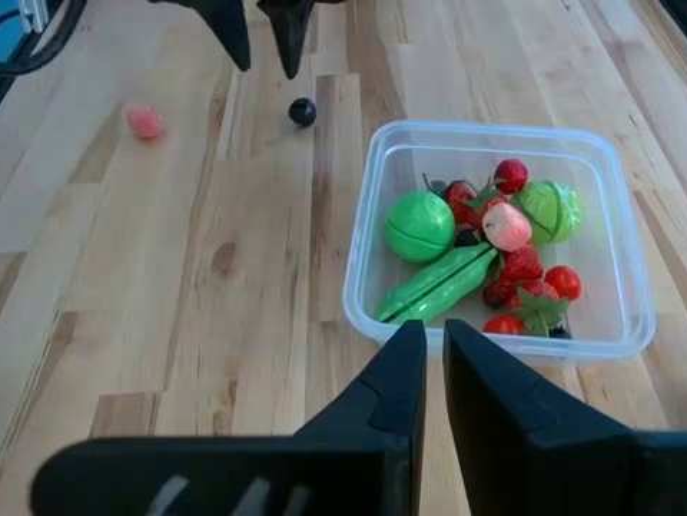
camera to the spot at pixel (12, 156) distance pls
Roughly 49.9 cm.
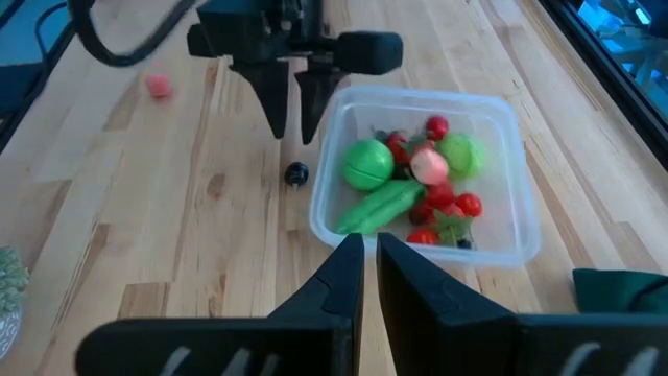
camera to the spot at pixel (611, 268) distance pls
Roughly 32.8 cm.
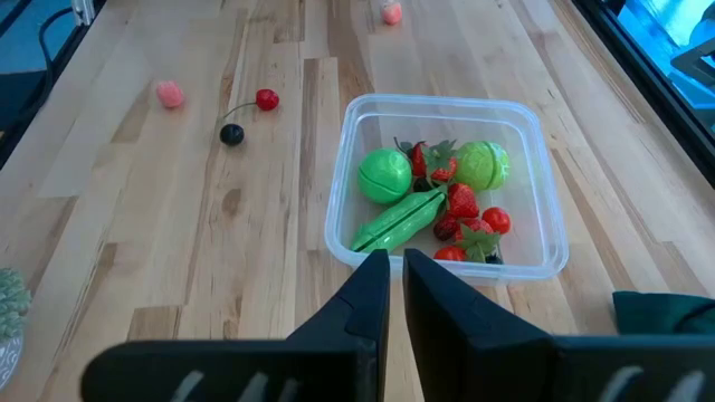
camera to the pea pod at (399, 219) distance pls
Roughly 33.8 cm.
